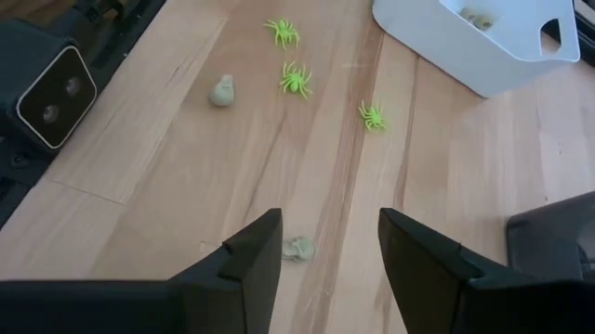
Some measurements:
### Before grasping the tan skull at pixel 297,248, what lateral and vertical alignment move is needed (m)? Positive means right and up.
[-0.013, -0.067]

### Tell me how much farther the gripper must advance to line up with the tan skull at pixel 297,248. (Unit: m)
0.076

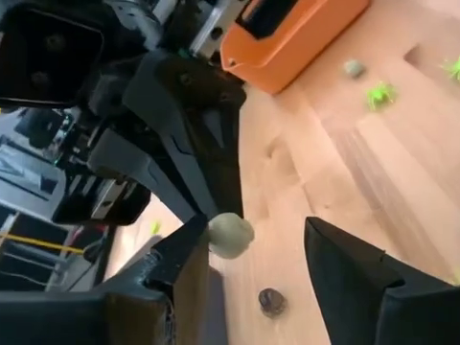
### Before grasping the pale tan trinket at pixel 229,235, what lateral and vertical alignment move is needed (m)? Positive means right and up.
[-0.011, -0.006]

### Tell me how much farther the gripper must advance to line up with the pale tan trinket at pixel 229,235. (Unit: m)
0.007

